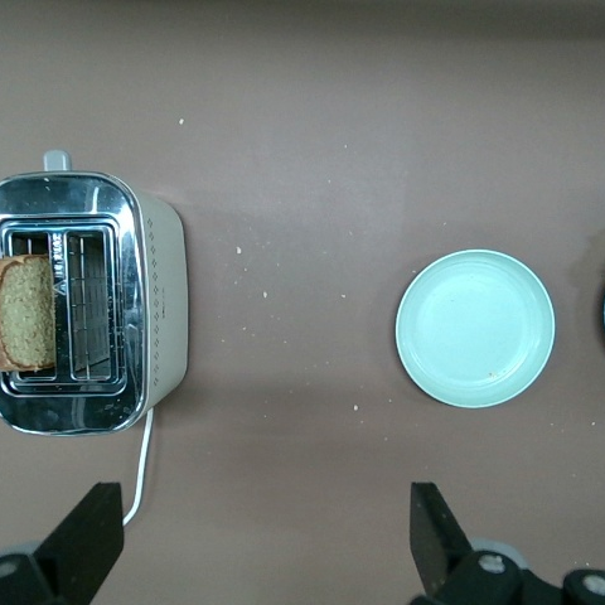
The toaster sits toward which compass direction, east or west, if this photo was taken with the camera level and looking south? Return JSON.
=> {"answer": "east"}
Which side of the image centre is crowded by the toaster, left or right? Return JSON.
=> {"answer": "left"}
